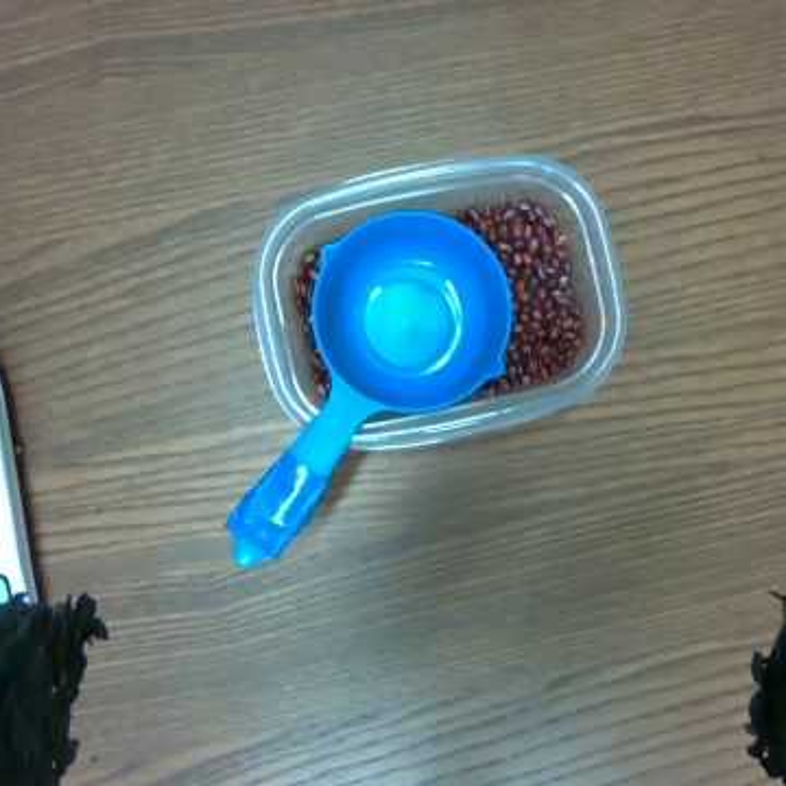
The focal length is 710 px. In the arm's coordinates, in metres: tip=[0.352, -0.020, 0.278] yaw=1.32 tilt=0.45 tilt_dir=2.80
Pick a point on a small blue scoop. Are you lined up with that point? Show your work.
Small blue scoop: pixel (409, 304)
Where the gripper would land: (407, 465)
Offset right in the image ≈ -0.001 m
Offset up in the image ≈ 0.079 m
Image right, in the arm's axes = (cos(yaw), sin(yaw)) = (cos(1.32), sin(1.32)) = (0.248, 0.969)
Image up, in the arm's axes = (-sin(yaw), cos(yaw)) = (-0.969, 0.248)
Move = offset right × image right + offset up × image up = -0.001 × (0.248, 0.969) + 0.079 × (-0.969, 0.248) = (-0.077, 0.019) m
Goal = tip + move = (0.352, -0.020) + (-0.077, 0.019) = (0.275, -0.001) m
Distance to move = √((-0.077)² + 0.019²) = 0.079 m
Lined up (within 0.02 m)? 0.079 ≥ 0.02, so no
